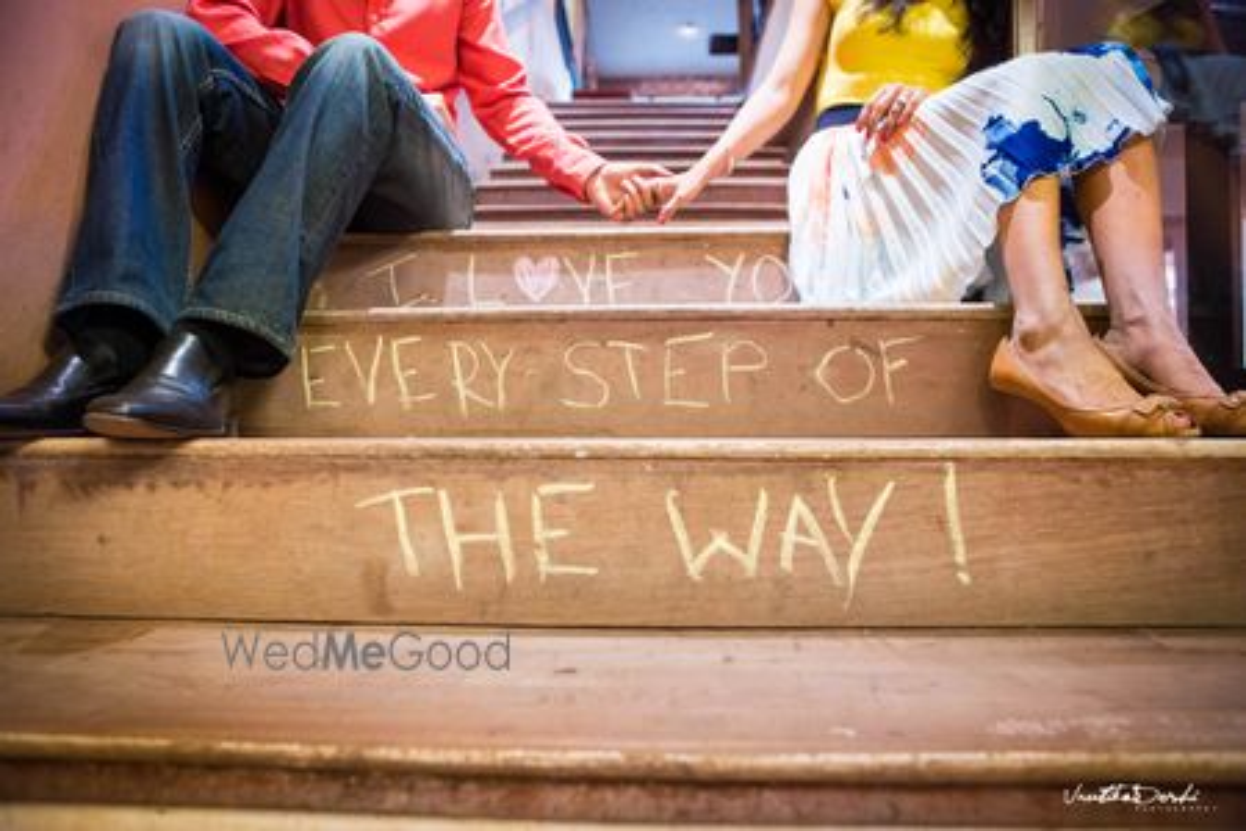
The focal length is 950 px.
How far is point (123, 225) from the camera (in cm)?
95.6
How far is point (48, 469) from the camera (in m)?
0.87
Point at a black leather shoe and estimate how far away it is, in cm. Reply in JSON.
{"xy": [170, 394], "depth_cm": 85.8}
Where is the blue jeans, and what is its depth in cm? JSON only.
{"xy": [261, 178], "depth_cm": 99.5}
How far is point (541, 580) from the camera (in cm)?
84.6
